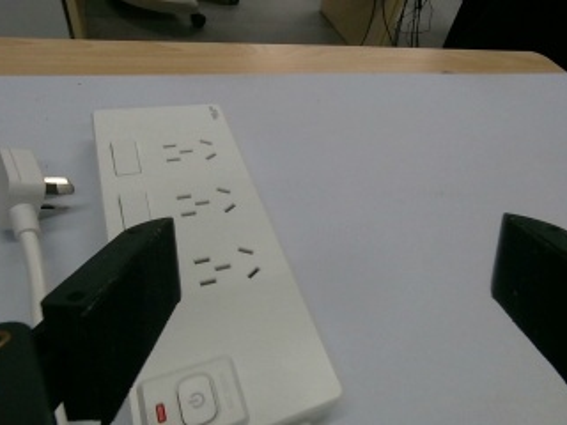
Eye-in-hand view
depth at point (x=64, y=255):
0.212 meters.
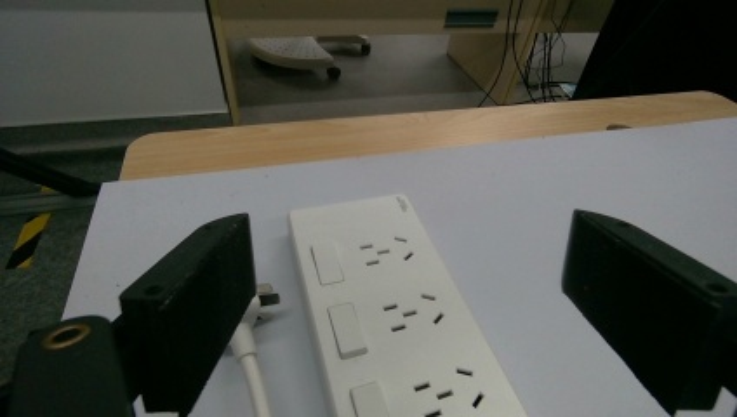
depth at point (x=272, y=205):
0.290 meters.
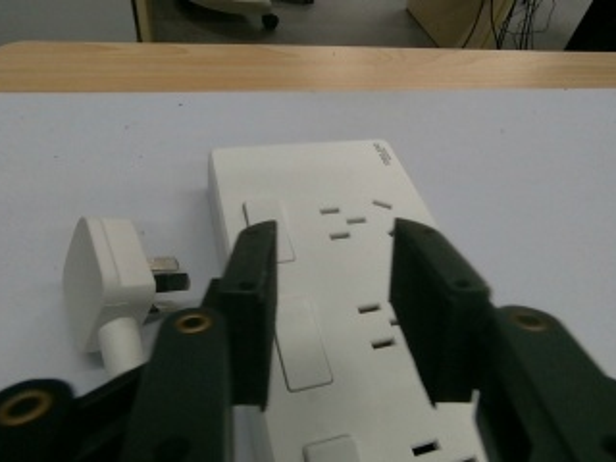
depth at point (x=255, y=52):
0.328 meters.
